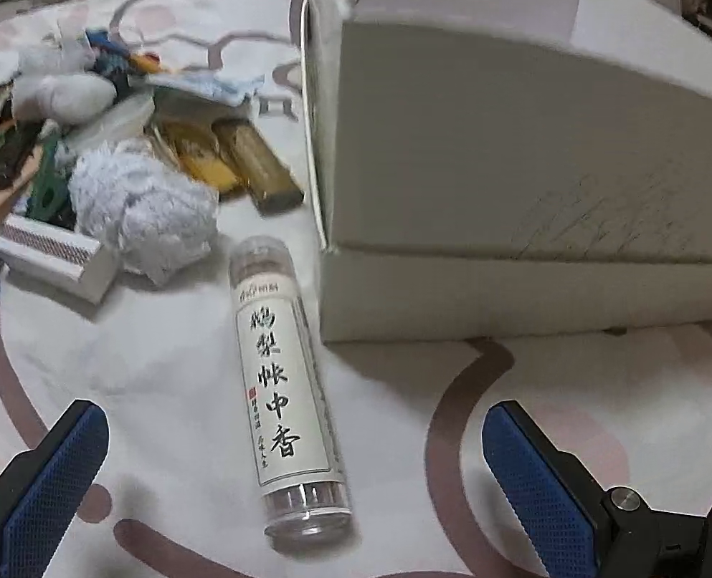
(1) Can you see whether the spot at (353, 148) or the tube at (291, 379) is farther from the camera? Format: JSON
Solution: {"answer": "tube at (291, 379)"}
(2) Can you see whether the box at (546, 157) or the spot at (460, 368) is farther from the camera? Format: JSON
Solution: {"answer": "spot at (460, 368)"}
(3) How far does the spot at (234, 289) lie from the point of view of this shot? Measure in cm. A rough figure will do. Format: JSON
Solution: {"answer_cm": 16}
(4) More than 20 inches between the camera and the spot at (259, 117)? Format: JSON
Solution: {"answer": false}
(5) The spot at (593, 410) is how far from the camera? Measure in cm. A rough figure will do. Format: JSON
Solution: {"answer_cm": 15}
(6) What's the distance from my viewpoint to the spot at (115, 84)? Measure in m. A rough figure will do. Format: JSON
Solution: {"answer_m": 0.21}
